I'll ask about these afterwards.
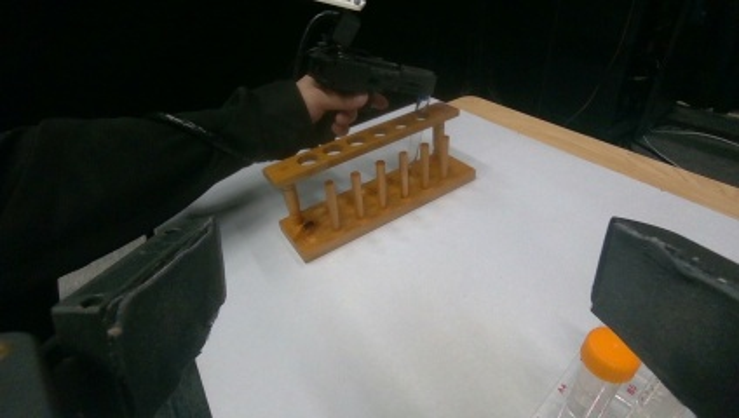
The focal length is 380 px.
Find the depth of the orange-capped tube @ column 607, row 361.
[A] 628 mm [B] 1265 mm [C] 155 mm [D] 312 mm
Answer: C
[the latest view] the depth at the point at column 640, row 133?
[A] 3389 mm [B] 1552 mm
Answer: B
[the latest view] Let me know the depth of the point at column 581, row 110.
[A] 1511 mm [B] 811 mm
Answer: A
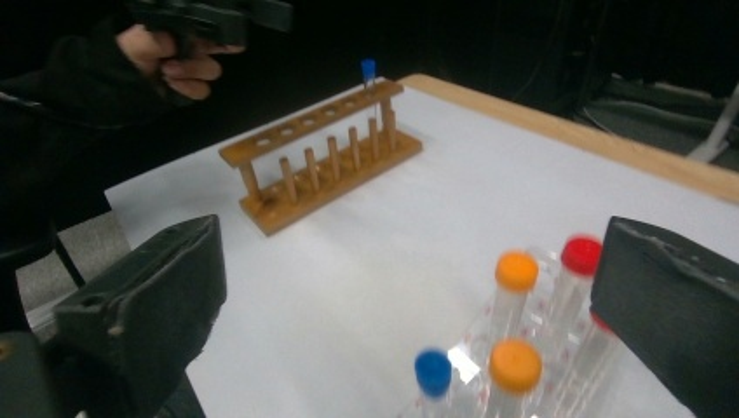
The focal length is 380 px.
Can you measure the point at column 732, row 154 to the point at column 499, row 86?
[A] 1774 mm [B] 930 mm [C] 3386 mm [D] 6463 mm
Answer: B
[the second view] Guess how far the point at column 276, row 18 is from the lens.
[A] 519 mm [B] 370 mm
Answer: B
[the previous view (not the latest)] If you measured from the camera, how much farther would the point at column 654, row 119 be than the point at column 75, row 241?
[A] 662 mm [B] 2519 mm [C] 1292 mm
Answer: C
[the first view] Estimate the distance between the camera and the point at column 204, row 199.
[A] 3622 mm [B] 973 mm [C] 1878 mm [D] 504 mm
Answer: D
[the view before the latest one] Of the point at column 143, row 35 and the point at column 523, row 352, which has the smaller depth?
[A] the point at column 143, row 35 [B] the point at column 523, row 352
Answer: B
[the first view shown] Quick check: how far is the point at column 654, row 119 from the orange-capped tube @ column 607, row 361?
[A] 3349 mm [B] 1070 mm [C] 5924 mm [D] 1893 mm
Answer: D
